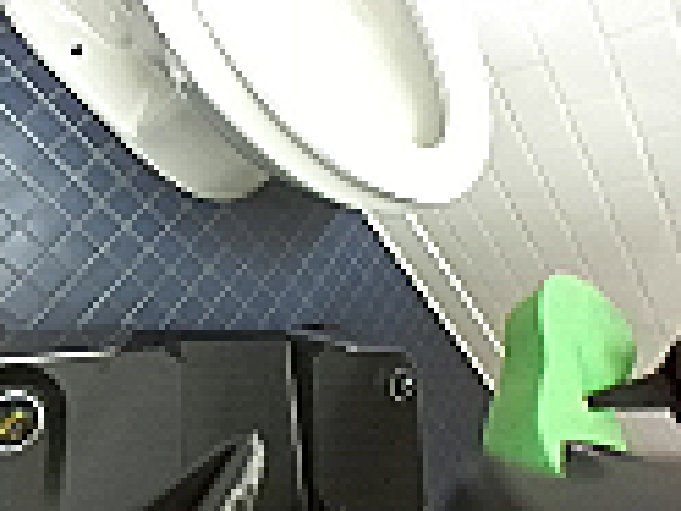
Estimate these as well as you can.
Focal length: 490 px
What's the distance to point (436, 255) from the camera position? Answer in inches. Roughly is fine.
43
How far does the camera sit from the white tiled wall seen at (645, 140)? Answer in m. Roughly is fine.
0.63
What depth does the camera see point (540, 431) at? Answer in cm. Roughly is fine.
41
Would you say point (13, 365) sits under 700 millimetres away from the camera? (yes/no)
Yes.
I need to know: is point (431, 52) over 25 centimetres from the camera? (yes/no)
Yes.
